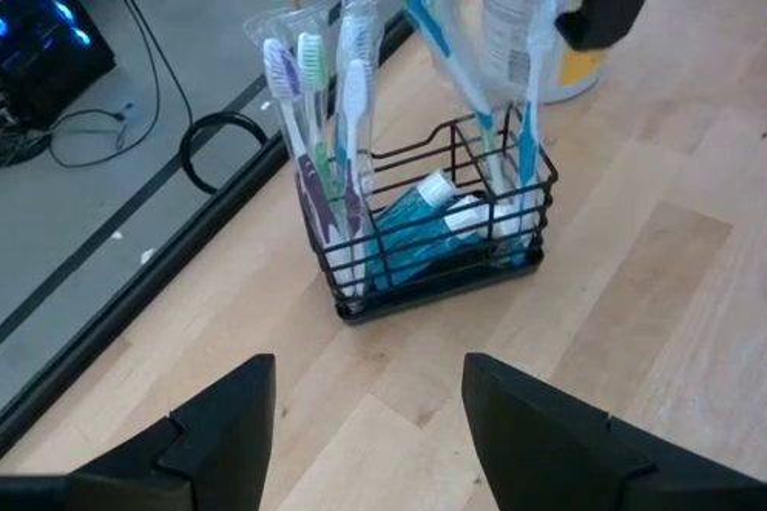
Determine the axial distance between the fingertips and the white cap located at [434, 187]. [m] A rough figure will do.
0.25 m in the pointing direction.

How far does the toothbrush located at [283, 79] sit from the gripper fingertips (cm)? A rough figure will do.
It measures 19 cm.

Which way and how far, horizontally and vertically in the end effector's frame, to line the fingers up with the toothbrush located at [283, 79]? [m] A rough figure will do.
The gripper should go 0.03 m left and 0.07 m up.

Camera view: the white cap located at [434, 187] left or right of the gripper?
right

